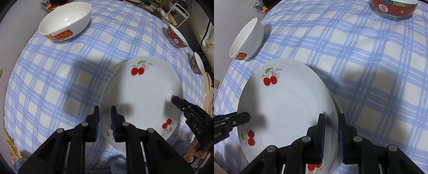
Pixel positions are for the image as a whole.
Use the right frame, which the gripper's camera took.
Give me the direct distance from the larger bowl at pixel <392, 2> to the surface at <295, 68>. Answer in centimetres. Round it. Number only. 20
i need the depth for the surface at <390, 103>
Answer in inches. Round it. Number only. 5
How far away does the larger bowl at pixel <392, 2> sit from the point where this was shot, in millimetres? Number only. 130
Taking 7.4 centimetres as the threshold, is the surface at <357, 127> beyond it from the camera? Yes
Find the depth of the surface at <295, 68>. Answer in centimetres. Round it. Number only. 15
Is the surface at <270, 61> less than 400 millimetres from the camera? Yes
